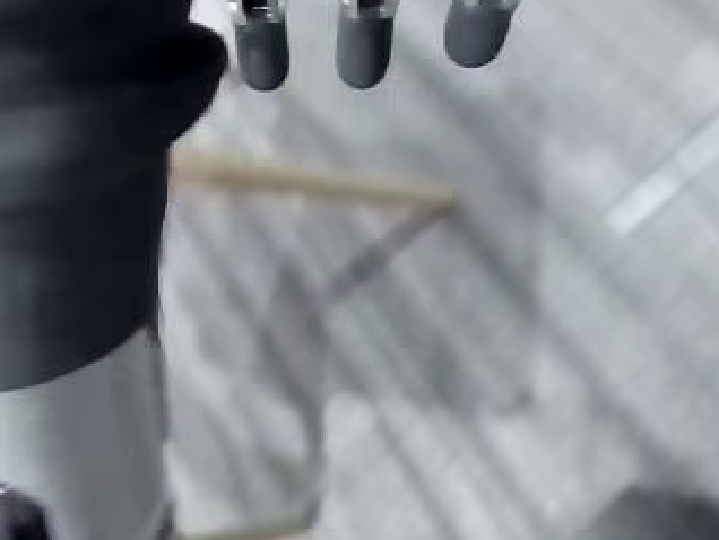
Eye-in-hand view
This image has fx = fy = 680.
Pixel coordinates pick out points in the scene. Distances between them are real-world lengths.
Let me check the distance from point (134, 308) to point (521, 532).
My estimate is 0.665 m.
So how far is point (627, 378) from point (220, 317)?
Around 0.495 m.
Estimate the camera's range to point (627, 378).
I'd say 0.598 m.
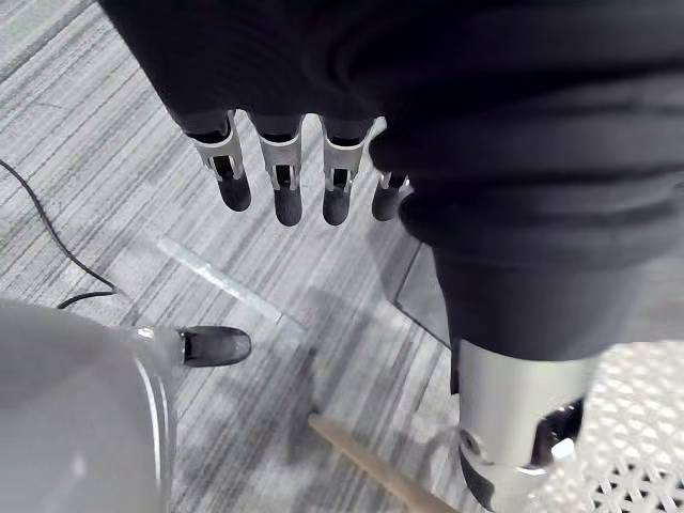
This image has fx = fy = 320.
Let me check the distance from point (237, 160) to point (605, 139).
My estimate is 0.140 m.
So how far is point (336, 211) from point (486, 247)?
Around 0.136 m.
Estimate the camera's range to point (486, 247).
I'd say 0.048 m.
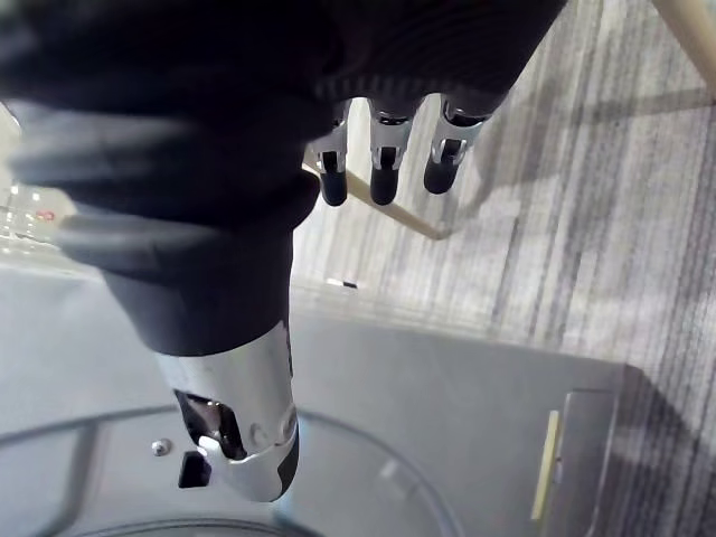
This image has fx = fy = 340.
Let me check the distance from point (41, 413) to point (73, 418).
My estimate is 0.011 m.
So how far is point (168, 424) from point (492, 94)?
Around 0.173 m.
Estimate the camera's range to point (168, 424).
I'd say 0.153 m.
